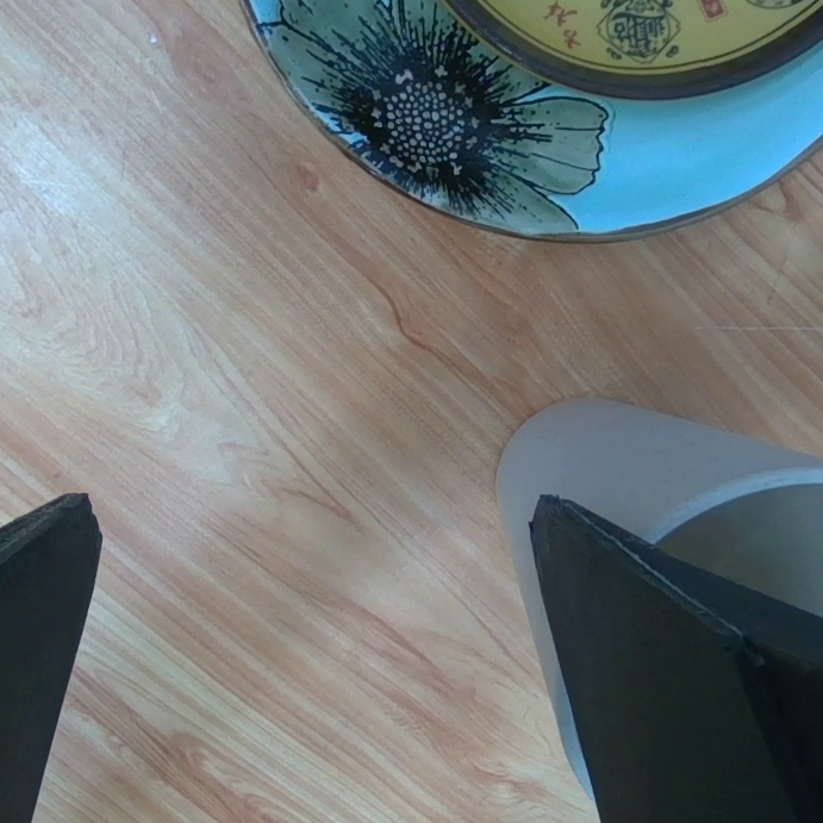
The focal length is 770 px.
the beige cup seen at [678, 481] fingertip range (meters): 0.069
